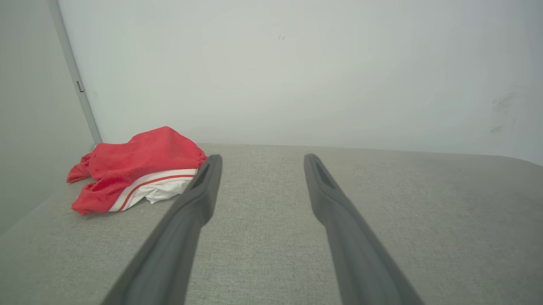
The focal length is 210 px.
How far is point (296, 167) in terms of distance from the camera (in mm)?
405

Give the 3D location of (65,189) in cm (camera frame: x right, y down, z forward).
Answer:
(-36.7, 7.8, 35.4)

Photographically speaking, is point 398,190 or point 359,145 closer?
point 398,190

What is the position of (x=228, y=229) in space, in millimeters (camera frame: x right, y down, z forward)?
(-54, 108, 266)

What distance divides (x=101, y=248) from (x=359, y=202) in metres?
0.352

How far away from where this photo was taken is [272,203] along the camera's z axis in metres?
0.310

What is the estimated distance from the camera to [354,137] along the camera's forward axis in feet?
2.299

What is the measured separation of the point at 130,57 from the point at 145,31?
0.316 feet

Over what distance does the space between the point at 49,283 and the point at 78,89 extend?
0.680 meters

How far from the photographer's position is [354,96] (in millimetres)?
646

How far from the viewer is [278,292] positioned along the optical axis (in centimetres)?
20.4

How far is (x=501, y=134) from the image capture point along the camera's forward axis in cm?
67.4

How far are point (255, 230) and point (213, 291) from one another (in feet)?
0.267

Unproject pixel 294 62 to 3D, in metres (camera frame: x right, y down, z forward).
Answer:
(0.071, -0.250, 0.613)

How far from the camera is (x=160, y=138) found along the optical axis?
379 mm

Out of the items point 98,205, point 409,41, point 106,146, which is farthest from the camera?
point 409,41

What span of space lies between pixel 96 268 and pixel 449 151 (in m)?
0.962

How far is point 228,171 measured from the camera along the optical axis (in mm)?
389

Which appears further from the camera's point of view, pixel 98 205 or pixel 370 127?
pixel 370 127

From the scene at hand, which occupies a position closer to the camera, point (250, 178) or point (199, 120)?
point (250, 178)

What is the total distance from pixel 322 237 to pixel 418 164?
31.4 centimetres

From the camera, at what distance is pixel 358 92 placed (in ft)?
2.097

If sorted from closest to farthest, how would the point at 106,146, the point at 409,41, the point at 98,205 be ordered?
the point at 98,205 → the point at 106,146 → the point at 409,41
